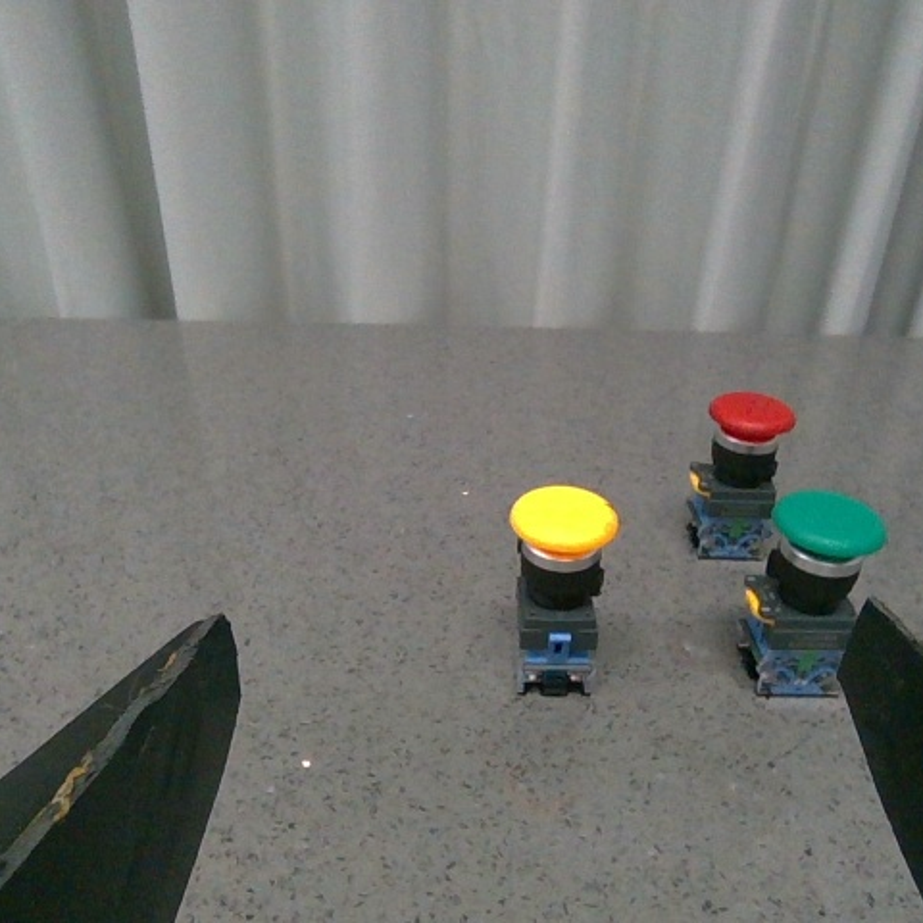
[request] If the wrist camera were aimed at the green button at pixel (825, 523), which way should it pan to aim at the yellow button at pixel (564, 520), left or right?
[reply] left
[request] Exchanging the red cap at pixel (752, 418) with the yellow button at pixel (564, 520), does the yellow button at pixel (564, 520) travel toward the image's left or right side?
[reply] right
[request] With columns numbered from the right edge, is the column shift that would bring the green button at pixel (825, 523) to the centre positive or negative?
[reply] positive
